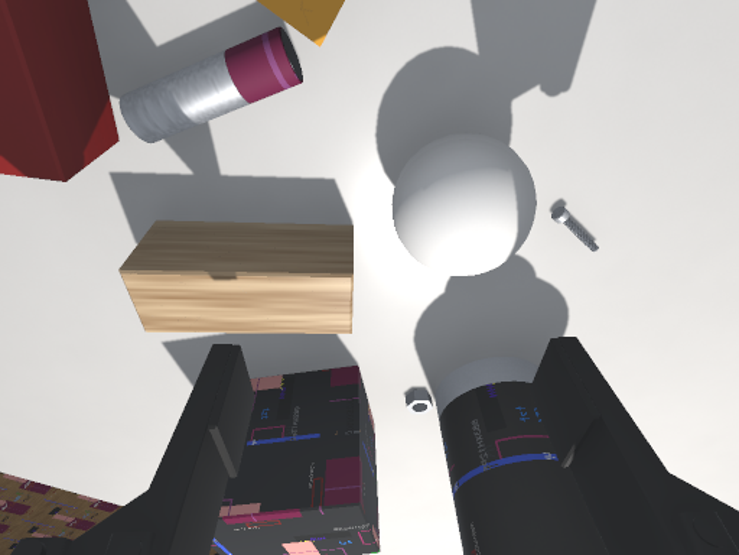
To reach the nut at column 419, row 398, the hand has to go right.
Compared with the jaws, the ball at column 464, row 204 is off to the right.
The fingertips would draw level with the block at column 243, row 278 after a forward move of 30 mm.
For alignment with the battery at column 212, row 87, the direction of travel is left.
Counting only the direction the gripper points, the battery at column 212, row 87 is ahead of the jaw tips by 47 mm.
